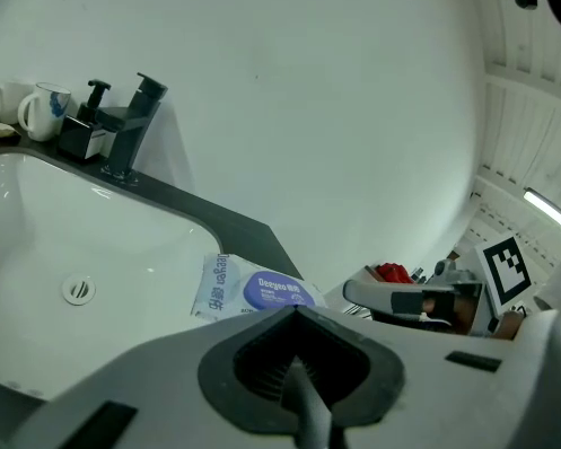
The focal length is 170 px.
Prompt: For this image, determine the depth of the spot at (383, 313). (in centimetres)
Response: Estimated at 12.6 centimetres.

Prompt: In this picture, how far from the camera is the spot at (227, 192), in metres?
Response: Roughly 0.419 metres from the viewpoint.

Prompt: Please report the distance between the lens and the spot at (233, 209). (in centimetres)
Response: Depth: 44.9 centimetres.

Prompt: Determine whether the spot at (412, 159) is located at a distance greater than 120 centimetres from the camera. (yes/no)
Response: No

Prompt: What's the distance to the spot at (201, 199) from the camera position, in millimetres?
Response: That's 395 millimetres.

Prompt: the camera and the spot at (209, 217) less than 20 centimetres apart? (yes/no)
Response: No

